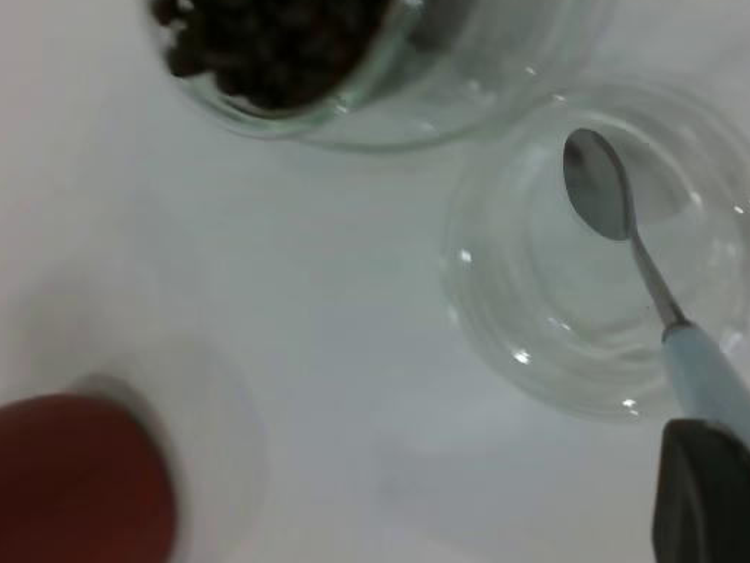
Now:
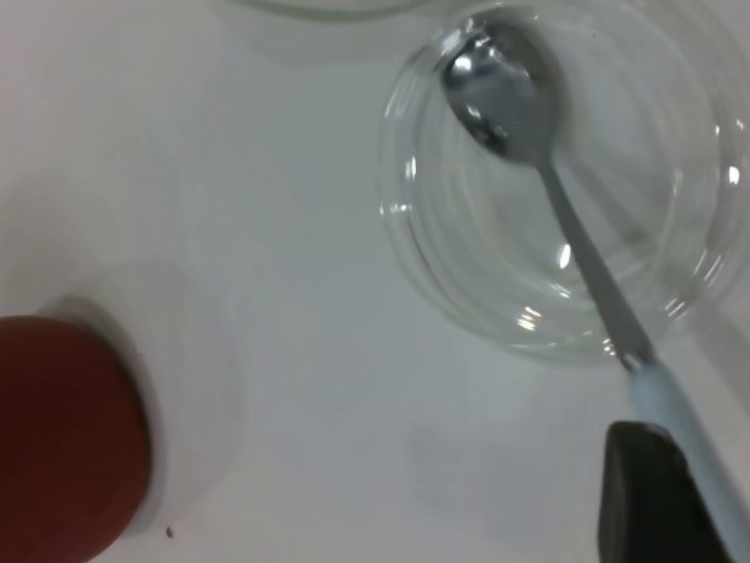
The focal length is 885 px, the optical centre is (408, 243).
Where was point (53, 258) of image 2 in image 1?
[78, 337]
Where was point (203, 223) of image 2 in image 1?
[235, 305]
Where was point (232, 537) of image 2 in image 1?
out of view
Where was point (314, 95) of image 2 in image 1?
[347, 193]
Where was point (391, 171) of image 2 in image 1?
[420, 261]
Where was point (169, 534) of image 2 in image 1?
out of view
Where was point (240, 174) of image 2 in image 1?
[273, 261]
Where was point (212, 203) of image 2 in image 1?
[244, 287]
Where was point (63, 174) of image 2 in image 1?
[93, 258]
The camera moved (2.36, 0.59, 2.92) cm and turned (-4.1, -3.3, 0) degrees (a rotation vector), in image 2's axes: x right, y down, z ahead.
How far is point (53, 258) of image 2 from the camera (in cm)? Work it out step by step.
Same point in image 1: (78, 337)
Lens distortion: small
Corrected for the turn = (78, 337) rotated by (4.1, 3.3, 0) degrees = (136, 272)
Shift in x = 136 - 53 = 83 px
Pixels from centre = 136 - 408 = -272 px
Depth = (focal length * move right - pixels from centre * move ahead) / shift = (885 * 2.36 - (-272) * 2.92) / 83 = (2088.6 - (-794.24)) / 83 = 2882.84 / 83 = 34.7 cm
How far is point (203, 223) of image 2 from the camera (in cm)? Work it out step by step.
Same point in image 1: (235, 305)
Lens distortion: small
Corrected for the turn = (235, 305) rotated by (4.1, 3.3, 0) degrees = (288, 241)
Shift in x = 288 - 203 = 85 px
Pixels from centre = 288 - 408 = -120 px
Depth = (focal length * move right - pixels from centre * move ahead) / shift = (885 * 2.36 - (-120) * 2.92) / 85 = (2088.6 - (-350.4)) / 85 = 2439 / 85 = 28.7 cm
